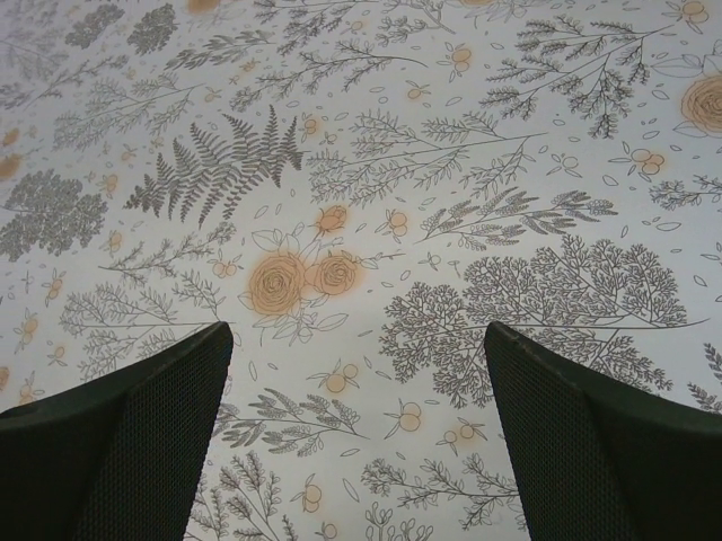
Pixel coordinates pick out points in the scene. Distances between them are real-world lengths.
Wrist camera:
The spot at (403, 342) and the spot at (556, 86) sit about 18.7cm from each other.
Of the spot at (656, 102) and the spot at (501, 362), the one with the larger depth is the spot at (656, 102).
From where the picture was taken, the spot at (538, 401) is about 10.4cm away.
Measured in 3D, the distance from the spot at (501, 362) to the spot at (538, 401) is 2.8cm.
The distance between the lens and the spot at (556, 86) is 27.7cm.
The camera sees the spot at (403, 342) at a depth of 25.2cm.
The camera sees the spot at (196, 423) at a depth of 11.7cm.
